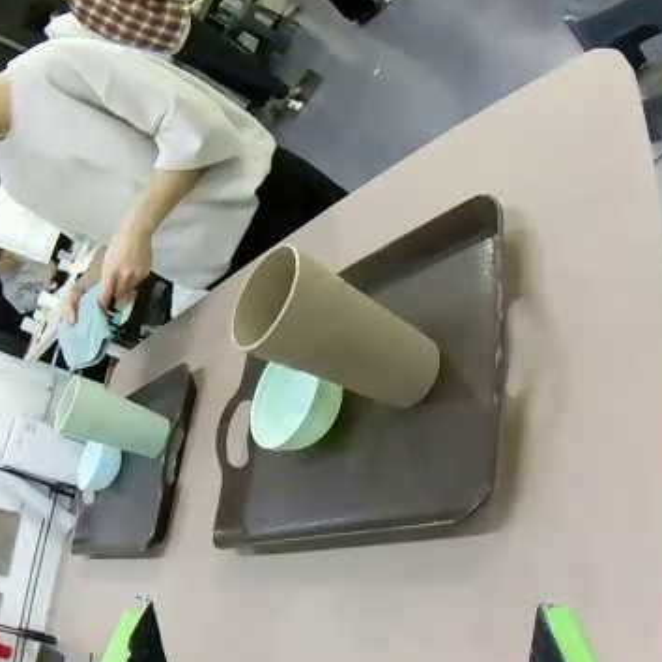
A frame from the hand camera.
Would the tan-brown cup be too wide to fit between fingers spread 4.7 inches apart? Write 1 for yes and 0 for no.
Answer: 0
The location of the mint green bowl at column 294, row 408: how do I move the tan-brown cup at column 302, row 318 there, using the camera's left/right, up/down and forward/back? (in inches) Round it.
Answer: 1 inch left, then 2 inches down, then 6 inches forward.
